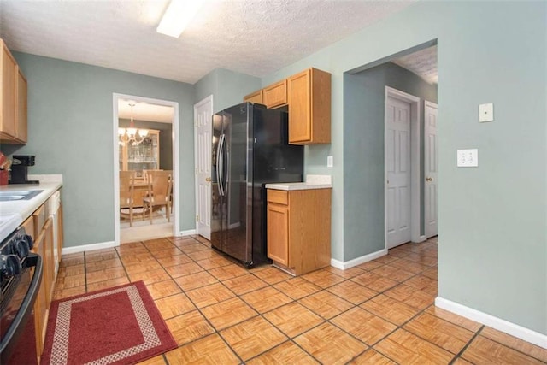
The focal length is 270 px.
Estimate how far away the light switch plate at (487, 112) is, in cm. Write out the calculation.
Opposite edges: (486, 103), (486, 122)
Physical size ≈ 12.4 cm
Apparent size = 122 − 103 = 19 px
Distance from the camera = focal length × physical size ÷ apparent size = 270 × 12.4 ÷ 19 = 176.2 cm
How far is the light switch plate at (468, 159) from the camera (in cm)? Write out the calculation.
Opposite edges: (456, 157), (478, 157)
Physical size ≈ 14.8 cm
Apparent size = 478 − 456 = 22 px
Distance from the camera = focal length × physical size ÷ apparent size = 270 × 14.8 ÷ 22 = 181.6 cm
